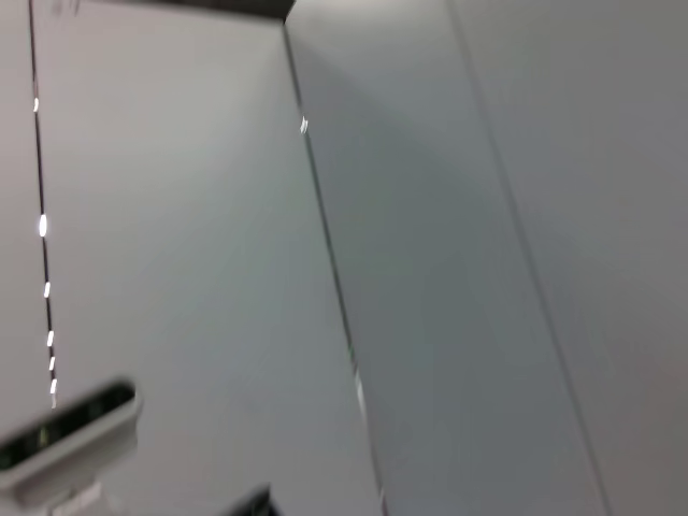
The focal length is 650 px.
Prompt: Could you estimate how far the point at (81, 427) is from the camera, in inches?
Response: 13.3 in

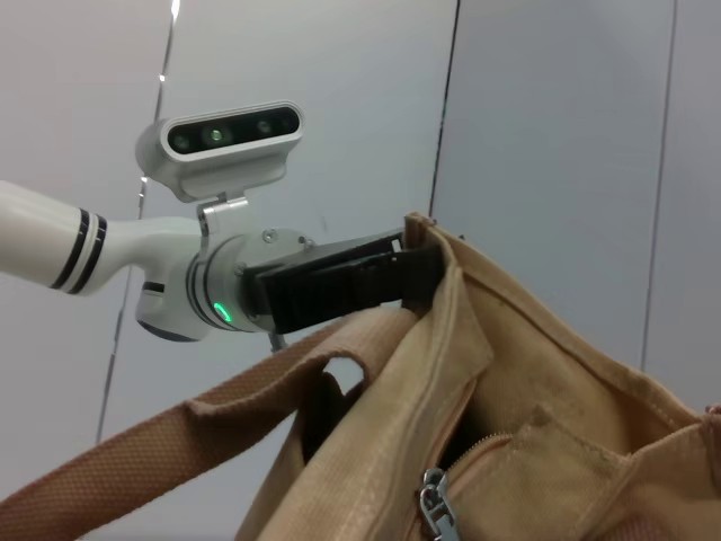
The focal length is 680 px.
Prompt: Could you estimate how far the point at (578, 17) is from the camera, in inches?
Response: 31.9 in

